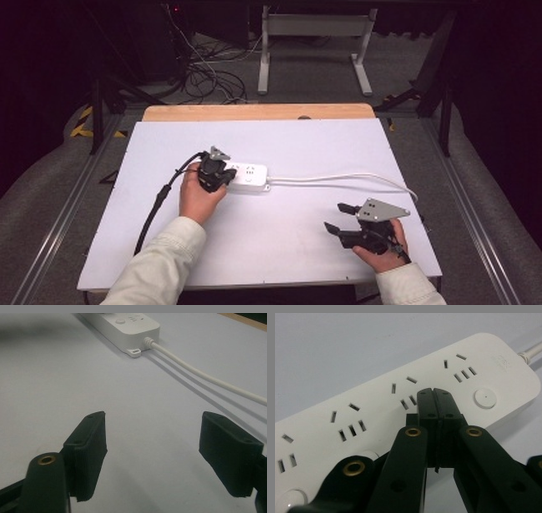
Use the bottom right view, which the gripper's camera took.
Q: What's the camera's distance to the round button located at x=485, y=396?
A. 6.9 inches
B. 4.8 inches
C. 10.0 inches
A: B
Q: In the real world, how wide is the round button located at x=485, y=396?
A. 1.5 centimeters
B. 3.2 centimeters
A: A
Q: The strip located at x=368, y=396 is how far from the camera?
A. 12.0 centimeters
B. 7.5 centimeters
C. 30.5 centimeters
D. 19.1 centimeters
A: A
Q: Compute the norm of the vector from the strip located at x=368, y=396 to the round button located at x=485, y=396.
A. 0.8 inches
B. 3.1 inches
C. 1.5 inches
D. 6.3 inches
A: B
